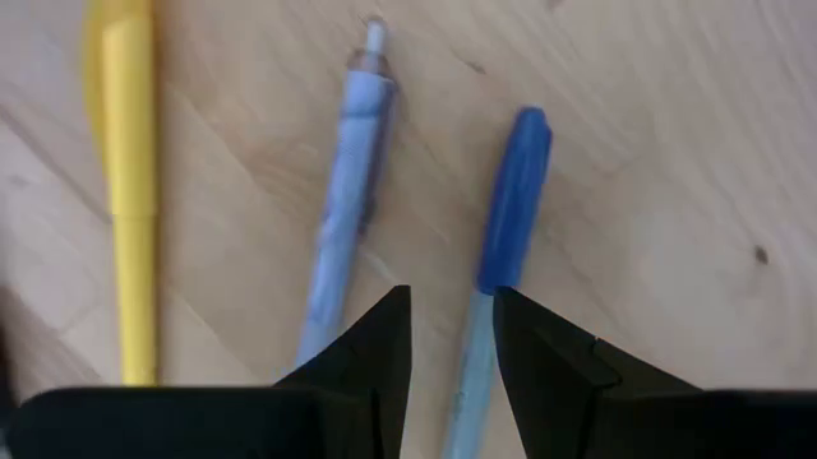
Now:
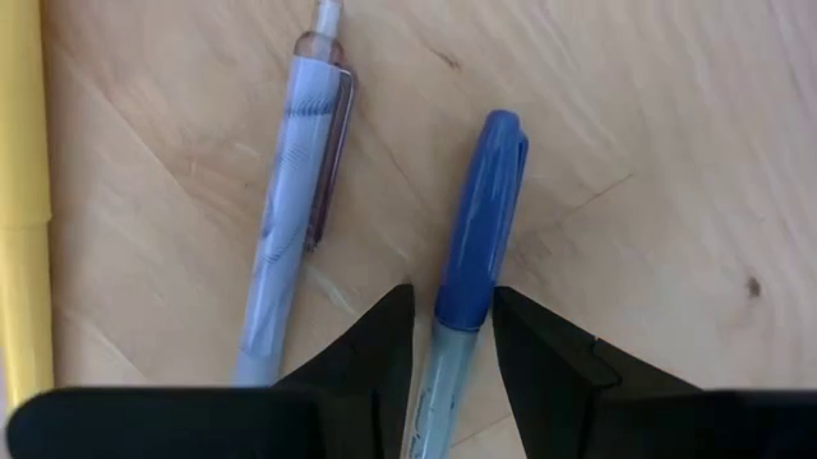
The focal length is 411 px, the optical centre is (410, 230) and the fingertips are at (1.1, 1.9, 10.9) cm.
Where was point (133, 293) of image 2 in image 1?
[217, 273]
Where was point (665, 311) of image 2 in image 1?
[677, 278]
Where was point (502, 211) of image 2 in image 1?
[531, 196]
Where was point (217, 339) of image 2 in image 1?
[286, 310]
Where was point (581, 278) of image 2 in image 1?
[598, 249]
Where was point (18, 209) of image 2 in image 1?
[131, 204]
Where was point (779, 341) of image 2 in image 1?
[788, 304]
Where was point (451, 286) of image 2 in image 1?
[487, 262]
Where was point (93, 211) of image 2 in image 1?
[187, 205]
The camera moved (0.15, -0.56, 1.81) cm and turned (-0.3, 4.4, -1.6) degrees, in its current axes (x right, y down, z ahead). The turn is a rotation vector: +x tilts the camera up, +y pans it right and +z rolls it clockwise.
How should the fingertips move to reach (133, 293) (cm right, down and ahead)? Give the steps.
In image 1: (217, 273)
Lens distortion: small
With the camera's turn undone = (217, 273) rotated by (0.3, -4.4, 1.6) degrees = (176, 266)
Shift in x = 176 - 133 = 43 px
Pixels from centre = 176 - 410 = -234 px
Depth = (focal length · move right - pixels from centre · move ahead) / shift = (411 · 0.15 - (-234) · 1.81) / 43 = (61.65 - (-423.54)) / 43 = 485.19 / 43 = 11.3 cm
Right of the camera = (x - centre x) · depth / focal length = (133 - 410) · 11.3 / 411 = -7.6 cm
Down from the camera = (y - centre y) · depth / focal length = (293 - 230) · 11.3 / 411 = 1.7 cm
From the fingertips = (right, down, depth) - fingertips = (-7.6, 1.7, 11.3) - (1.1, 1.9, 10.9) = (-8.7, -0.2, 0.4) cm
Between the fingers? no
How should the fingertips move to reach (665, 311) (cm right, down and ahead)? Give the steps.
In image 1: (677, 278)
Lens distortion: small
With the camera's turn undone = (677, 278) rotated by (0.3, -4.4, 1.6) degrees = (633, 280)
Shift in x = 633 - 665 = -32 px
Pixels from centre = 633 - 410 = 223 px
Depth = (focal length · move right - pixels from centre · move ahead) / shift = (411 · 0.15 - 223 · 1.81) / (-32) = (61.65 - 403.63) / (-32) = -341.98 / (-32) = 10.7 cm
Right of the camera = (x - centre x) · depth / focal length = (665 - 410) · 10.7 / 411 = 6.6 cm
Down from the camera = (y - centre y) · depth / focal length = (311 - 230) · 10.7 / 411 = 2.1 cm
From the fingertips = (right, down, depth) - fingertips = (6.6, 2.1, 10.7) - (1.1, 1.9, 10.9) = (5.5, 0.2, -0.2) cm
Between the fingers? no
